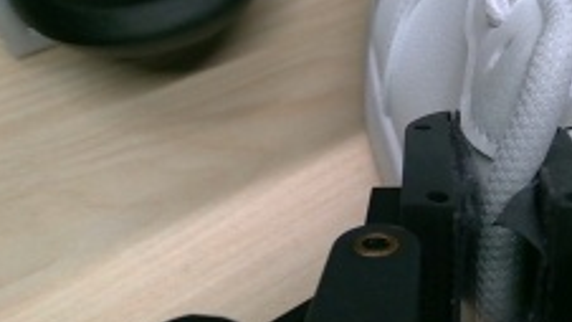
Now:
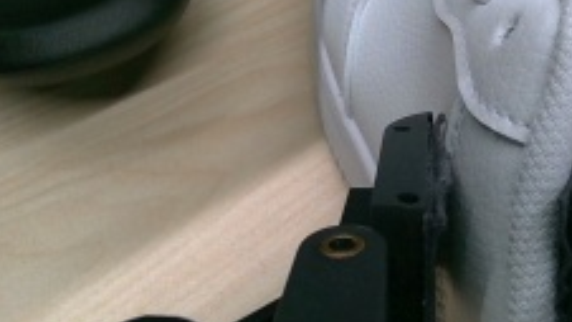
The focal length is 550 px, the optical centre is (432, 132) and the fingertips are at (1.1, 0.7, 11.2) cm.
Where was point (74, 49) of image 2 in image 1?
[152, 30]
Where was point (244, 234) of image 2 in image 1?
[282, 211]
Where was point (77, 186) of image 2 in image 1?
[144, 150]
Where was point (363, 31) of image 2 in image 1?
[405, 37]
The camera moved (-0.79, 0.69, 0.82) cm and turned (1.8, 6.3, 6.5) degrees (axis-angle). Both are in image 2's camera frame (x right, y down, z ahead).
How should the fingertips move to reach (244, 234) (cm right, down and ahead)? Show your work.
Match in image 1: (282, 211)
Lens distortion: small, but there's too little parallax to triangulate reliably
Depth by eye ~ 16.3 cm
Right of the camera = (x - centre x) * depth / focal length = (244 - 432) * 16.3 / 550 = -5.6 cm
Down from the camera = (y - centre y) * depth / focal length = (234 - 132) * 16.3 / 550 = 3.0 cm
From the fingertips = (right, down, depth) - fingertips = (-5.6, 3.0, 16.3) - (1.1, 0.7, 11.2) = (-6.7, 2.3, 5.1) cm
Between the fingers? no
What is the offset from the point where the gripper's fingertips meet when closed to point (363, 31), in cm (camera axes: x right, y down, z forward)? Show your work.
Match in image 1: (405, 37)
Lens distortion: small
With the camera's turn undone = (405, 37) rotated by (-1.8, -6.3, -6.5) degrees = (334, 61)
Parallax in y = 61 - 31 = 30 px
Pixels from centre = 61 - 132 = -71 px
Depth = (focal length * move down - pixels from centre * move ahead) / parallax = (550 * 0.69 - (-71) * 0.82) / 30 = (379.5 - (-58.22)) / 30 = 437.72 / 30 = 14.6 cm
Right of the camera = (x - centre x) * depth / focal length = (363 - 432) * 14.6 / 550 = -1.8 cm
Down from the camera = (y - centre y) * depth / focal length = (31 - 132) * 14.6 / 550 = -2.7 cm
From the fingertips = (right, down, depth) - fingertips = (-1.8, -2.7, 14.6) - (1.1, 0.7, 11.2) = (-2.9, -3.4, 3.4) cm
Between the fingers? no
